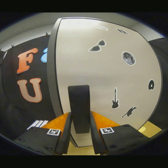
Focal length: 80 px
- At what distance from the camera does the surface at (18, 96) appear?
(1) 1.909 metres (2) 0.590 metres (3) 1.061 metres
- (2) 0.590 metres
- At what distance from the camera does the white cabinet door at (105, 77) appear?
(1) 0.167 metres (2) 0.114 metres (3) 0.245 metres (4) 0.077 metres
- (1) 0.167 metres
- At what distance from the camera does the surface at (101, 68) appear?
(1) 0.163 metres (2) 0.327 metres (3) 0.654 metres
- (1) 0.163 metres
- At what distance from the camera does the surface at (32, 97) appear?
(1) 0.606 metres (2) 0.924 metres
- (1) 0.606 metres
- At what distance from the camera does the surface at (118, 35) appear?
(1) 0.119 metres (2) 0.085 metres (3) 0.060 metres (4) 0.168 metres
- (4) 0.168 metres
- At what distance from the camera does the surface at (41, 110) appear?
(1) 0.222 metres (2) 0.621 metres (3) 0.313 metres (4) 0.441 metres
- (2) 0.621 metres
